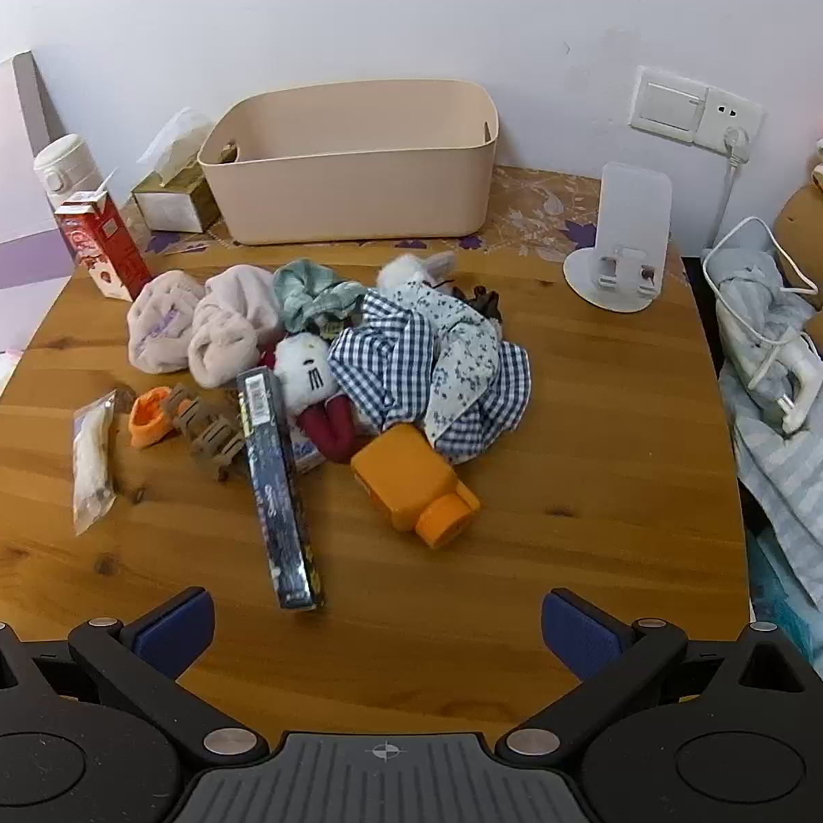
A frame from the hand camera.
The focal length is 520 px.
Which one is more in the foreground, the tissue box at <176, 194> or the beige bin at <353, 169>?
The beige bin, I think.
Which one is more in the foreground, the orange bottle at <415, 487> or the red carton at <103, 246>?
The orange bottle, I think.
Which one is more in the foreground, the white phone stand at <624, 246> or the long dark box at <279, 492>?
The long dark box, I think.
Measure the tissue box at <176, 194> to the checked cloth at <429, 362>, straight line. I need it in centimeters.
Close to 36.9 cm.
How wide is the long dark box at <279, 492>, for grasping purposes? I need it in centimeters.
I'd estimate 2.6 cm.
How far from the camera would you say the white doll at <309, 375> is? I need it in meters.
Looks like 0.333 m.
